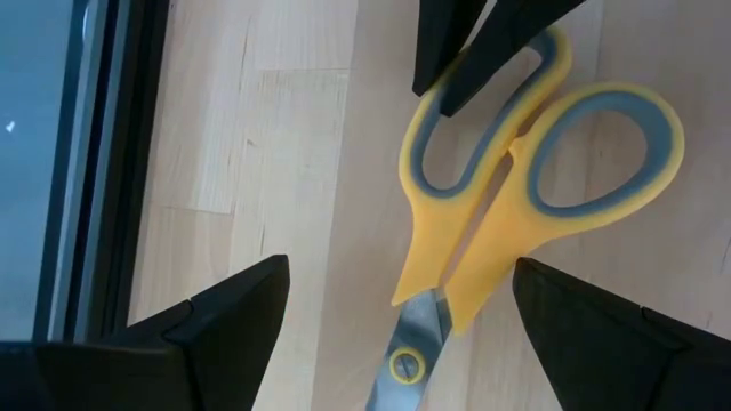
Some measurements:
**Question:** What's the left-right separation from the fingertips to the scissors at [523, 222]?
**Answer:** 35 millimeters right

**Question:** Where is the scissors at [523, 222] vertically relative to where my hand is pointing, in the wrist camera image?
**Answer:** 15 millimeters up

